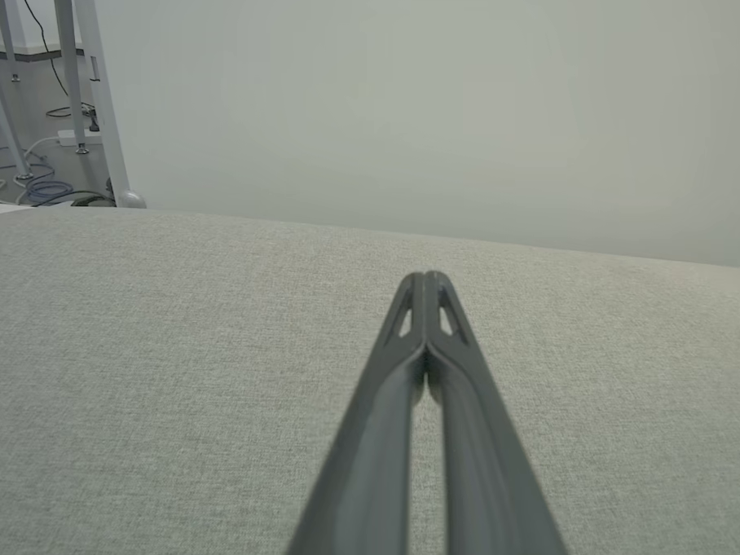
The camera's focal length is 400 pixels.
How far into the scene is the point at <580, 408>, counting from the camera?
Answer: Somewhere near 0.260 m.
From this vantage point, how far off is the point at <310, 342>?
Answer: The camera is 0.290 m from the point at <310, 342>.
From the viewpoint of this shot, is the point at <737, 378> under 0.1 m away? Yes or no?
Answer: no
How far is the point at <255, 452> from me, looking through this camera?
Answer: The depth is 0.225 m.
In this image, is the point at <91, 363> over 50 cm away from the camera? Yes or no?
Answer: no
